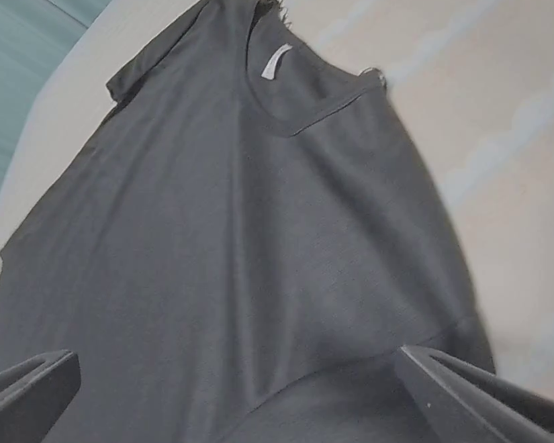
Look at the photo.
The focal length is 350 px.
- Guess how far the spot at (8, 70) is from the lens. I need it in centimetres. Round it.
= 136
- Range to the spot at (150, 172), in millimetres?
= 310
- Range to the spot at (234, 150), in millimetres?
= 246
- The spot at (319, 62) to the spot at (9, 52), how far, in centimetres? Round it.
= 186
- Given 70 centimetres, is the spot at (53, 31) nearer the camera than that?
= nope
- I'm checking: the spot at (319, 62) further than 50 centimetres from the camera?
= nope
